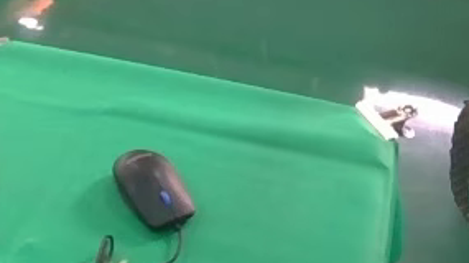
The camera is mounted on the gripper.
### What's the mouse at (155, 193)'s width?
58 millimetres

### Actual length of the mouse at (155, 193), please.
93 millimetres

